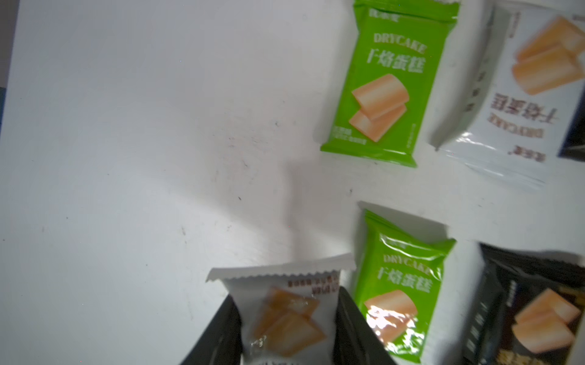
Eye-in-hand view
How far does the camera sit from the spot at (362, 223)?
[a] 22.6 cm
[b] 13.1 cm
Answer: [b] 13.1 cm
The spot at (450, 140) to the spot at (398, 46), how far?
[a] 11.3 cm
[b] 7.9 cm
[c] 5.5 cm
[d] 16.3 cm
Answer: [c] 5.5 cm
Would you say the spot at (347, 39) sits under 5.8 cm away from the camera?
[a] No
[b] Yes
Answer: [a] No
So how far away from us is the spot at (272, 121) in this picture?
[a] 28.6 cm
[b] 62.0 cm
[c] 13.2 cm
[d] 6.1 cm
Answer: [c] 13.2 cm
